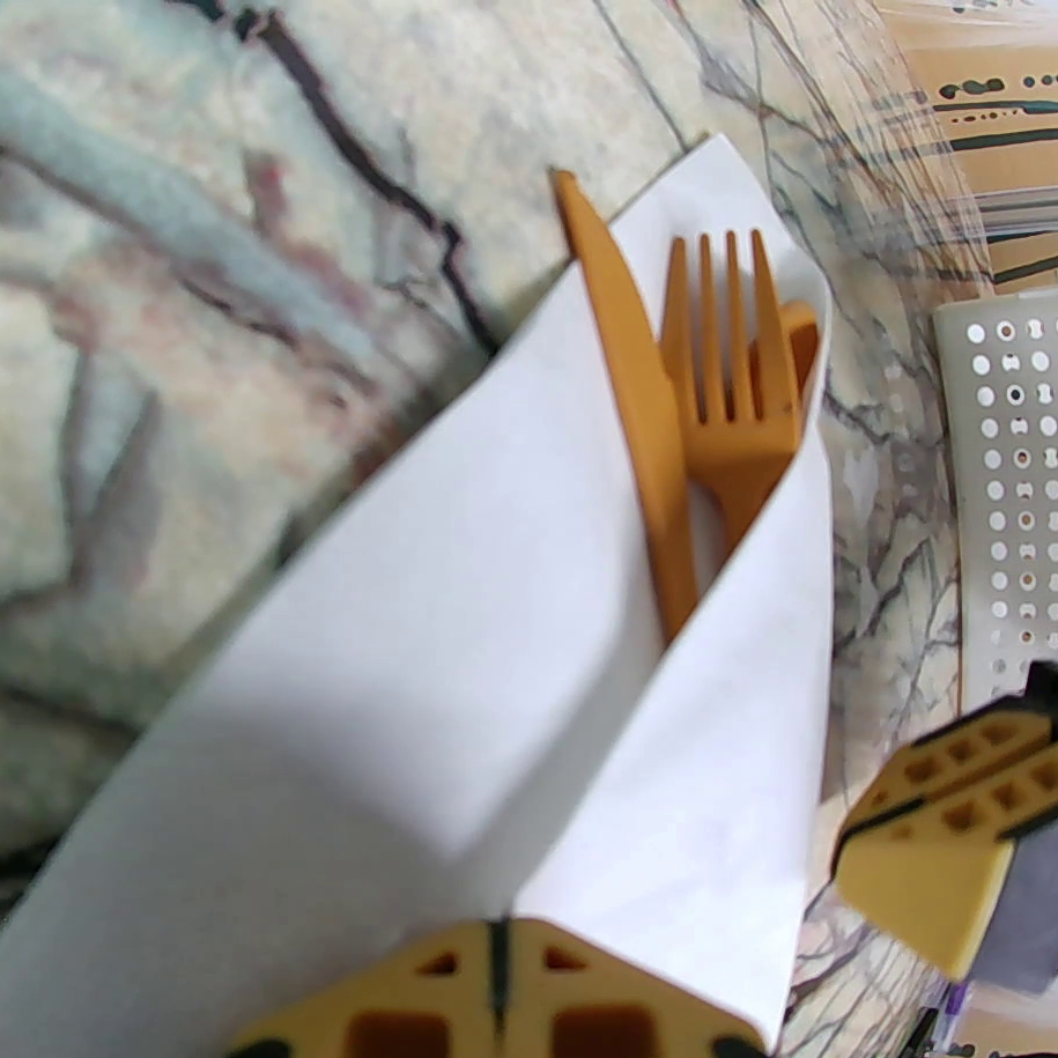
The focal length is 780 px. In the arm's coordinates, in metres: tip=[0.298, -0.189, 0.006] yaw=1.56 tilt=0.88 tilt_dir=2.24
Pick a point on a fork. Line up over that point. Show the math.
Fork: pixel (734, 383)
Spot straight below the gripper: (447, 920)
Error right in the image ≈ 0.048 m
Error up in the image ≈ 0.077 m
Image right, in the arm's axes = (cos(yaw), sin(yaw)) = (cos(1.56), sin(1.56)) = (0.011, 1.000)
Image up, in the arm's axes = (-sin(yaw), cos(yaw)) = (-1.000, 0.011)
Move = error right × image right + error up × image up = 0.048 × (0.011, 1.000) + 0.077 × (-1.000, 0.011) = (-0.076, 0.049) m
Target = tip + move = (0.298, -0.189) + (-0.076, 0.049) = (0.222, -0.140) m
Distance to move = √((-0.076)² + 0.049²) = 0.090 m
Lined up to begin with (within 0.02 m)? 0.090 ≥ 0.02, so no
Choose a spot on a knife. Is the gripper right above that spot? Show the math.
Knife: pixel (634, 383)
Spot straight below the gripper: (447, 920)
Error right in the image ≈ 0.030 m
Error up in the image ≈ 0.074 m
Image right, in the arm's axes = (cos(yaw), sin(yaw)) = (cos(1.56), sin(1.56)) = (0.011, 1.000)
Image up, in the arm's axes = (-sin(yaw), cos(yaw)) = (-1.000, 0.011)
Move = error right × image right + error up × image up = 0.030 × (0.011, 1.000) + 0.074 × (-1.000, 0.011) = (-0.074, 0.031) m
Target = tip + move = (0.298, -0.189) + (-0.074, 0.031) = (0.224, -0.158) m
Distance to move = √((-0.074)² + 0.031²) = 0.080 m
Lined up (within 0.02 m)? 0.080 ≥ 0.02, so no
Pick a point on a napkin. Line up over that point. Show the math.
Napkin: pixel (427, 693)
Spot straight below the gripper: (447, 920)
Error right in the image ≈ -0.006 m
Error up in the image ≈ 0.032 m
Image right, in the arm's axes = (cos(yaw), sin(yaw)) = (cos(1.56), sin(1.56)) = (0.011, 1.000)
Image up, in the arm's axes = (-sin(yaw), cos(yaw)) = (-1.000, 0.011)
Move = error right × image right + error up × image up = -0.006 × (0.011, 1.000) + 0.032 × (-1.000, 0.011) = (-0.032, -0.006) m
Target = tip + move = (0.298, -0.189) + (-0.032, -0.006) = (0.266, -0.195) m
Distance to move = √((-0.032)² + (-0.006)²) = 0.033 m
Lined up to begin with (within 0.02 m)? 0.033 ≥ 0.02, so no
